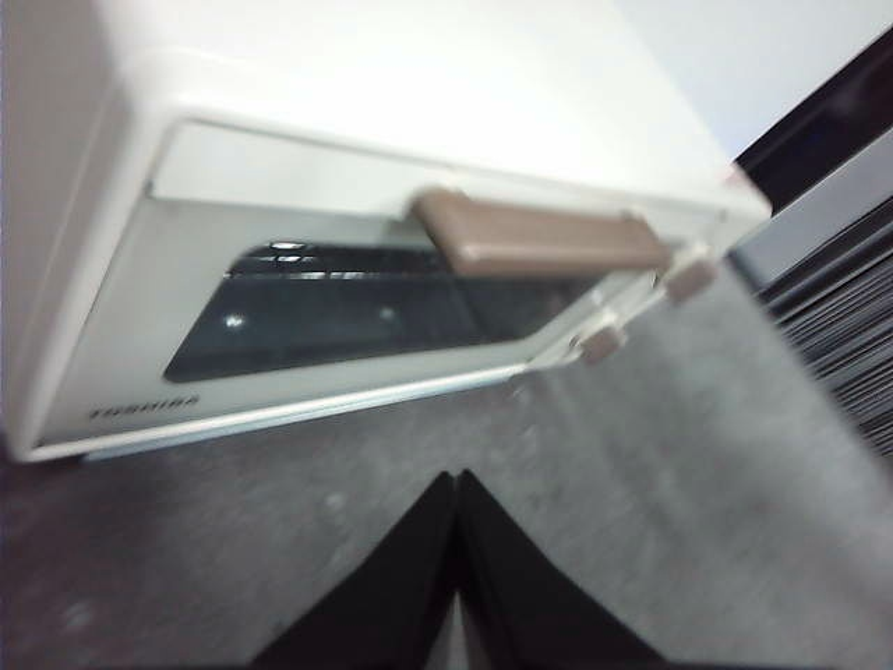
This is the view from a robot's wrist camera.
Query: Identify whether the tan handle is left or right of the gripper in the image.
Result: The tan handle lies to the gripper's right.
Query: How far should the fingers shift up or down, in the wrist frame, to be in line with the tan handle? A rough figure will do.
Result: The up/down offset of the tan handle from the tool axis, in the gripper's own frame, is 26 mm up.
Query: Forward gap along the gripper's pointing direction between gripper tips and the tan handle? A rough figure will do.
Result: Ignoring sideways offset, the tan handle is ahead of the fingertips along the gripper's pointing direction by 103 mm.
